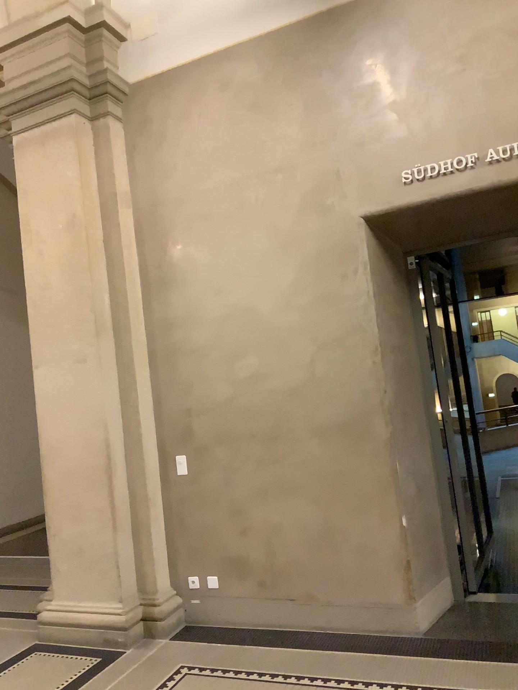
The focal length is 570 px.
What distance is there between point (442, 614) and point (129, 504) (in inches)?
91.7

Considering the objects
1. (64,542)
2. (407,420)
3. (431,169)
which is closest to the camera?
(431,169)

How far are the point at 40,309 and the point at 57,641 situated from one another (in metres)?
2.41

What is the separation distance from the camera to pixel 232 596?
13.6 feet

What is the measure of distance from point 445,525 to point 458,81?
10.1ft

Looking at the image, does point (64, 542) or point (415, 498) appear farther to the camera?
point (64, 542)

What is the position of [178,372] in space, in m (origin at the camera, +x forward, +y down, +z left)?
(4.38, 0.26, 0.61)

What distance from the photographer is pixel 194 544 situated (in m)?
4.28

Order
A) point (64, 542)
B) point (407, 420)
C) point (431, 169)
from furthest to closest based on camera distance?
1. point (64, 542)
2. point (407, 420)
3. point (431, 169)

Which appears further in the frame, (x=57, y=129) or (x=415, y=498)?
(x=57, y=129)

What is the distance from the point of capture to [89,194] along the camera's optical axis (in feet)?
14.6

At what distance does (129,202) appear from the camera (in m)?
4.56

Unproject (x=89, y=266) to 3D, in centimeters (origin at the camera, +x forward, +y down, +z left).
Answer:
(441, -54, 130)

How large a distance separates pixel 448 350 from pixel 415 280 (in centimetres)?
60

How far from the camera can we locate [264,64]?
13.7 feet

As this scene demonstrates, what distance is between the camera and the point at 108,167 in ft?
14.8

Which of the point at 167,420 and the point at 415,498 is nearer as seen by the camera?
the point at 415,498

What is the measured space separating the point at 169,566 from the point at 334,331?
216cm

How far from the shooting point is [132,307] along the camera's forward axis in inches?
177

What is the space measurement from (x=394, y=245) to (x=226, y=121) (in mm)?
1553

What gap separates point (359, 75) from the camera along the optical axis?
389 centimetres

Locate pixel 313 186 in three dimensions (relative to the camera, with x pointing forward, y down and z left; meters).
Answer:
(4.00, -1.06, -0.38)

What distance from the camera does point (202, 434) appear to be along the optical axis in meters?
4.29
